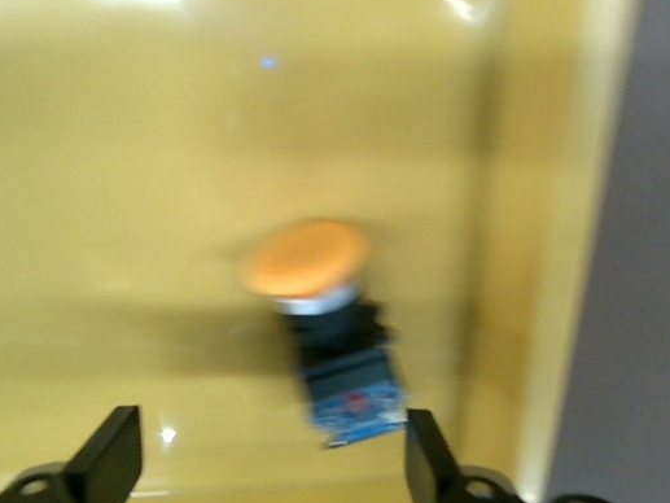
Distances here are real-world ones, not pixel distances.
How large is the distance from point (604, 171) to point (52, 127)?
0.20 meters

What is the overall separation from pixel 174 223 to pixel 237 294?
37mm

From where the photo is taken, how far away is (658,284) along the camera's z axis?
8.13 inches

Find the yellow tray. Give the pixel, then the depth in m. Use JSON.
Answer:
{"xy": [88, 123], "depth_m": 0.163}

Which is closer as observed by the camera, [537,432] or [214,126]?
[214,126]

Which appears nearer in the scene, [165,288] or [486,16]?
[486,16]

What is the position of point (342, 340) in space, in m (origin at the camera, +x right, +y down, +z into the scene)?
(0.003, 0.031, 0.176)

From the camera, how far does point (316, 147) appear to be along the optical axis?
174 mm

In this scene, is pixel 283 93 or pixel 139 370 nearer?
pixel 283 93

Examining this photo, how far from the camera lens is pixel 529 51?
16.0 cm

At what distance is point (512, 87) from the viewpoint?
6.61 inches

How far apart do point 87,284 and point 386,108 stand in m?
0.13

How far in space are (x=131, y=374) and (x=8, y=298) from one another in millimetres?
56

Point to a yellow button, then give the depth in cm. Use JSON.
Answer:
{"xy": [306, 258], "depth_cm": 17.0}

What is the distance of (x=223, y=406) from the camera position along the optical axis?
0.706ft

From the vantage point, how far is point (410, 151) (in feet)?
0.58

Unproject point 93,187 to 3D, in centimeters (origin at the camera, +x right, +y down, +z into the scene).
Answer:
(-8.5, -2.3, 17.2)

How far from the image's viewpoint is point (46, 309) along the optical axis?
0.19m

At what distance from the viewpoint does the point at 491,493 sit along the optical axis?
108 millimetres
